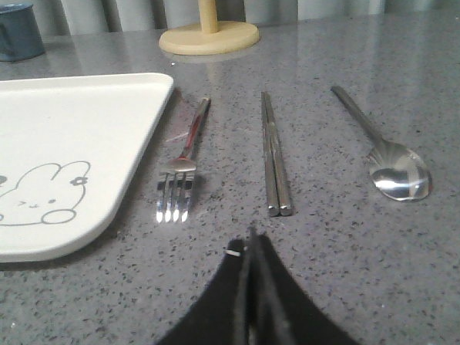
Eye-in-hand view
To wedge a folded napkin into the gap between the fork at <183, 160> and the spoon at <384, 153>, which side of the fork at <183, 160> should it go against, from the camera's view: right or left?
Right.
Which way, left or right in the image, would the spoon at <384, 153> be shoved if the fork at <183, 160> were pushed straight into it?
Right.
